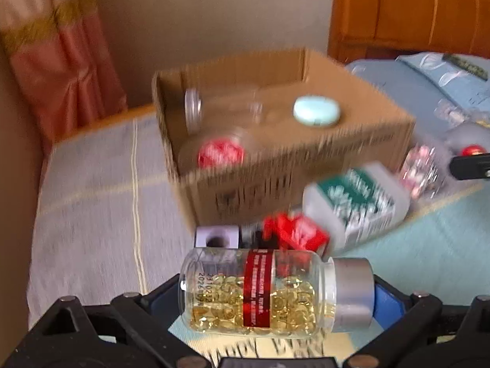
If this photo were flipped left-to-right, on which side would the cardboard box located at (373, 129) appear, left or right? Left.
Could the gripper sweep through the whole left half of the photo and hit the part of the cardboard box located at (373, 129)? No.
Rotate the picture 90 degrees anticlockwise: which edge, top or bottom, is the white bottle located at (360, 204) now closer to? Top.
